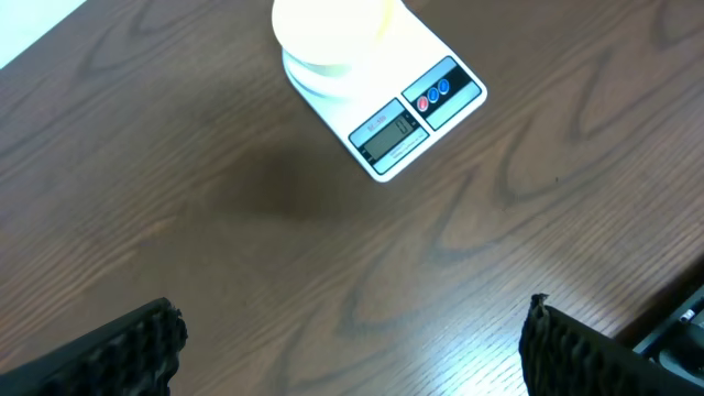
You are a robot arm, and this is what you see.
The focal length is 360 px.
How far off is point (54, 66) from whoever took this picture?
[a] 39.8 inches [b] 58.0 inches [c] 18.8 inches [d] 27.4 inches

c

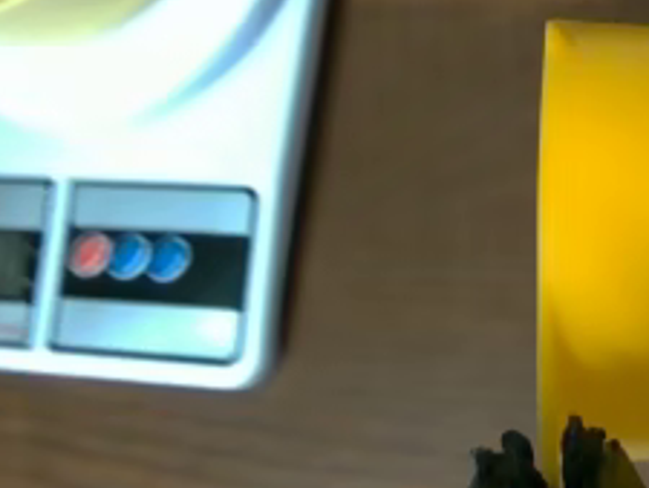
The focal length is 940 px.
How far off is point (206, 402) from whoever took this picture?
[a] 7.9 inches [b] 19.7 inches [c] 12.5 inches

c

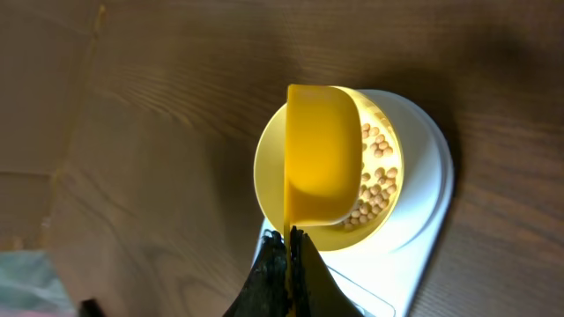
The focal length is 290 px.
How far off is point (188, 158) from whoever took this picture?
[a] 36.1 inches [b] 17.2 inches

b

